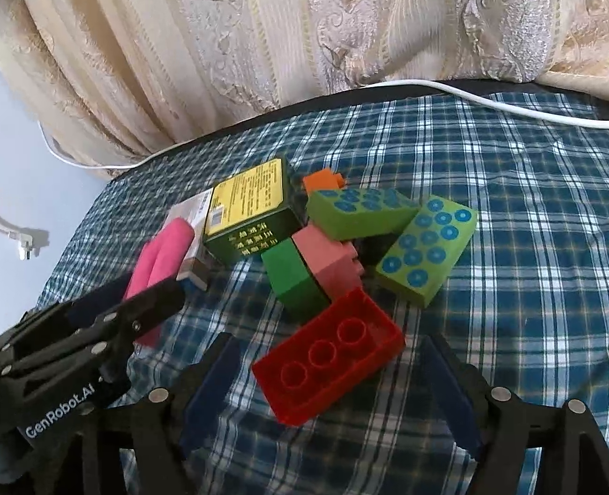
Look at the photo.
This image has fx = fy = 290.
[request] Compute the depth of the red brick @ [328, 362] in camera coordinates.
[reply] 11.4 cm
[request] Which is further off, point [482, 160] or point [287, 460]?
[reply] point [482, 160]
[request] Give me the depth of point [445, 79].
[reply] 25.6 cm
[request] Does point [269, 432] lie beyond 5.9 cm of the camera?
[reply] yes
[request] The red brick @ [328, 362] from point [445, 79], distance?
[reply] 31.4 cm
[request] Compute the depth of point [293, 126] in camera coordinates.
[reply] 31.8 cm
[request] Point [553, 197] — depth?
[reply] 13.1 cm
